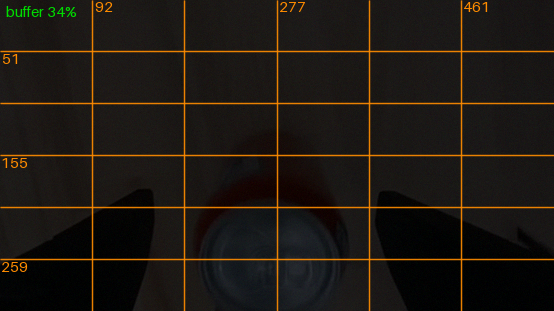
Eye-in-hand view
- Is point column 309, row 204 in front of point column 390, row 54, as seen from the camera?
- yes
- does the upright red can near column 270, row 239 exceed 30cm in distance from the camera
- no
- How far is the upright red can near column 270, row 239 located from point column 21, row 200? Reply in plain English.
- Approximately 27.7cm.
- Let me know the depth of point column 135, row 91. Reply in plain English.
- I'd estimate 30.3cm.
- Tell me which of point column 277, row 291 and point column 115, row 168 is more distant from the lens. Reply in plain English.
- It would be point column 115, row 168.
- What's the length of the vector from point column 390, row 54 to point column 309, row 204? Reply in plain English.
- Just about 14.0cm.
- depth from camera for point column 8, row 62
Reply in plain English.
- Estimated at 29.7cm.
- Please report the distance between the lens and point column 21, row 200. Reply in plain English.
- Depth: 32.5cm.
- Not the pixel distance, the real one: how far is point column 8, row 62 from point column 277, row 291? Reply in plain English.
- It comes to 28.5cm.
